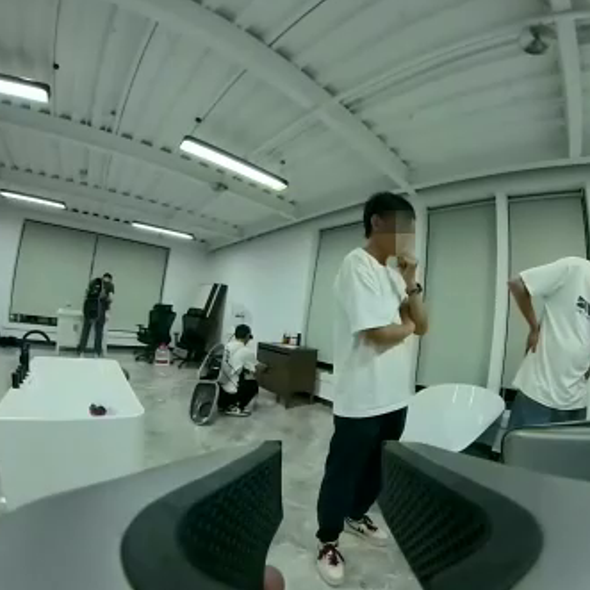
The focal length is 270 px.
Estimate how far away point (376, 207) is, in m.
1.009
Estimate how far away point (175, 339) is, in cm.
482.4
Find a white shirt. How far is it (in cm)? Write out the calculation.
Pixel: (369, 352)
Opposite edges: (373, 259), (373, 416)
Size in pixels = 416 − 259 = 157 px
Real size ≈ 57.5 cm
Distance from the camera = focal length × real size / size in pixels = 270 × 57.5 / 157 = 98.9 cm
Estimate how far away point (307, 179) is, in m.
3.073
